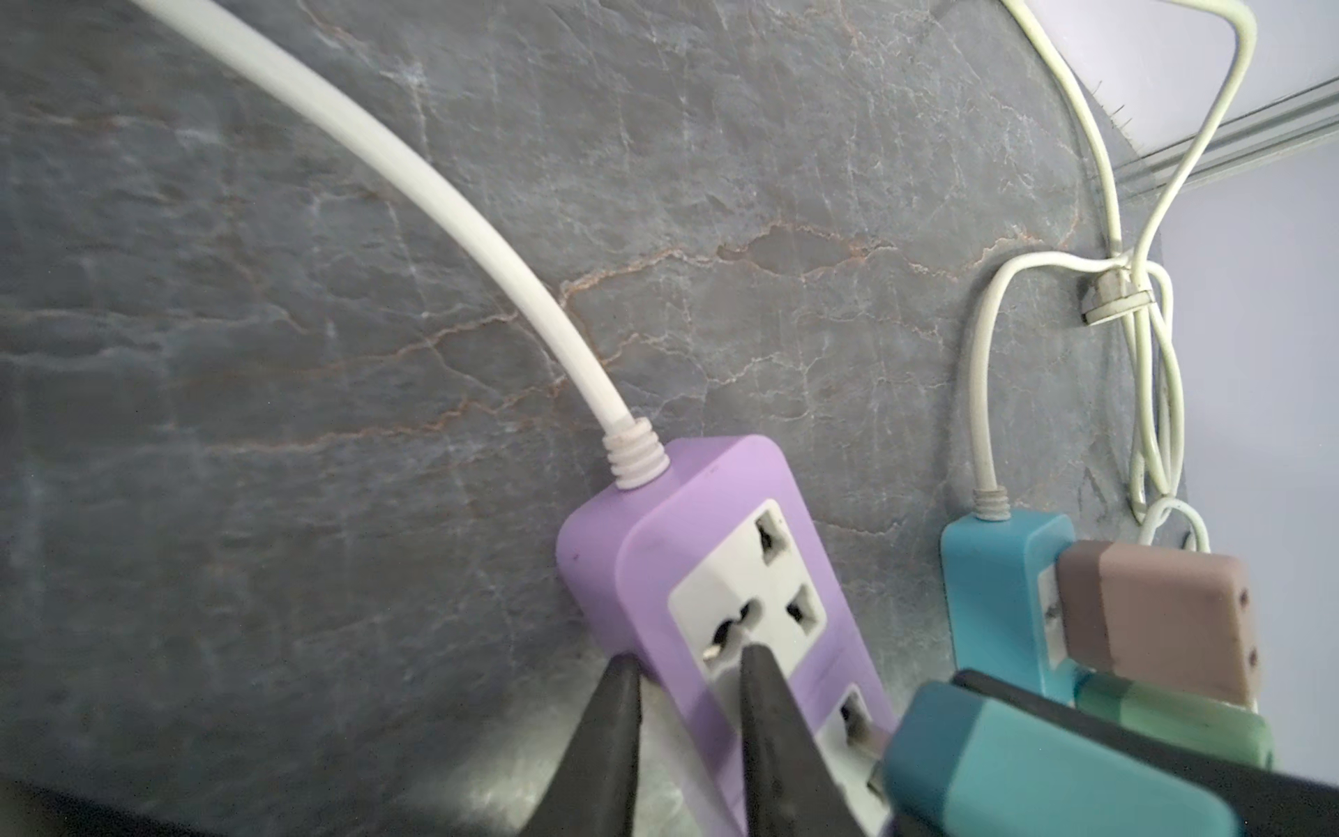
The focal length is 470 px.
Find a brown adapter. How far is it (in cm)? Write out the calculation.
Pixel: (1151, 616)
Edges: (1150, 685), (1168, 548)
Size in the image = √((1168 − 1150)² + (685 − 548)²) = 138 px
Physical size ≈ 4.5 cm
Depth = focal length × physical size ÷ size in the image = 470 × 4.5 ÷ 138 = 15.3 cm
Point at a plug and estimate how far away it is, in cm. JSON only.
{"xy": [1015, 761], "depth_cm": 8.3}
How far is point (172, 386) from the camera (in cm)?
7.8
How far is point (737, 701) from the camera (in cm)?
9.5
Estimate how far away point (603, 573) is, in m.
0.09
